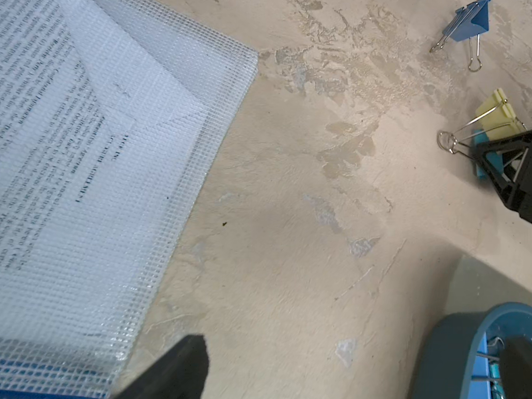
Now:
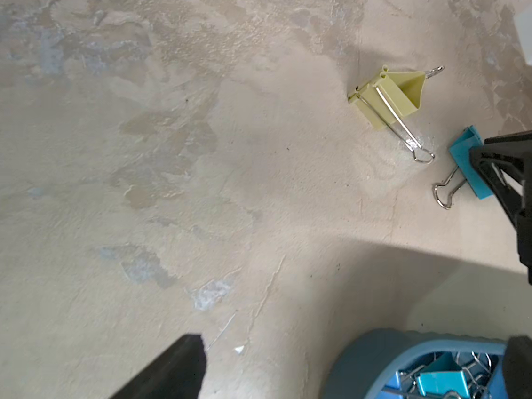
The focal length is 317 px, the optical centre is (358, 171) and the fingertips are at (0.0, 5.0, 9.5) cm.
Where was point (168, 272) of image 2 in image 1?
[338, 223]
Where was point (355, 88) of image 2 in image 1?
[458, 141]
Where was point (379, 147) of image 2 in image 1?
[471, 185]
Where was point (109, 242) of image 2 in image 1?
[310, 192]
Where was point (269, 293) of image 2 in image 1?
[394, 261]
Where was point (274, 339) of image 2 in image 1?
[394, 296]
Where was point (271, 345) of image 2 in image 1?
[391, 299]
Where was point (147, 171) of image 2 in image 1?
[336, 157]
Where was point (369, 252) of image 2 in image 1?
[460, 256]
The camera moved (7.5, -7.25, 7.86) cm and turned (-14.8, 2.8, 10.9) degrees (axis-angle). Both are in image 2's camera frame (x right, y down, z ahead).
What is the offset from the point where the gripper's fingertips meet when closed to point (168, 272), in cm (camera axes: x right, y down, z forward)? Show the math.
Match in image 1: (338, 223)
Lens distortion: small
With the camera's turn undone = (338, 223) rotated by (14.8, -2.8, -10.9) degrees = (325, 145)
Parallax in x = 325 - 168 = 157 px
Pixels from centre = 325 - 358 = -33 px
Depth = (focal length * move right - pixels from centre * move ahead) / parallax = (317 * 7.5 - (-33) * 7.86) / 157 = (2377.5 - (-259.38)) / 157 = 2636.88 / 157 = 16.8 cm
Right of the camera: about -10.1 cm
Down from the camera: about 5.1 cm
From the fingertips = (right, down, depth) - fingertips = (-10.1, 5.1, 16.8) - (0.0, 5.0, 9.5) = (-10.1, 0.1, 7.3) cm
Between the fingers? no
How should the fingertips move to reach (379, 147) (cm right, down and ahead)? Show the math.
Match in image 1: (471, 185)
Lens distortion: small
With the camera's turn undone = (471, 185) rotated by (14.8, -2.8, -10.9) degrees = (450, 82)
Parallax in x = 450 - 379 = 71 px
Pixels from centre = 450 - 358 = 92 px
Depth = (focal length * move right - pixels from centre * move ahead) / parallax = (317 * 7.5 - 92 * 7.86) / 71 = (2377.5 - 723.12) / 71 = 1654.38 / 71 = 23.3 cm
Right of the camera: about 1.5 cm
Down from the camera: about -1.6 cm
From the fingertips = (right, down, depth) - fingertips = (1.5, -1.6, 23.3) - (0.0, 5.0, 9.5) = (1.5, -6.6, 13.8) cm
Between the fingers? no
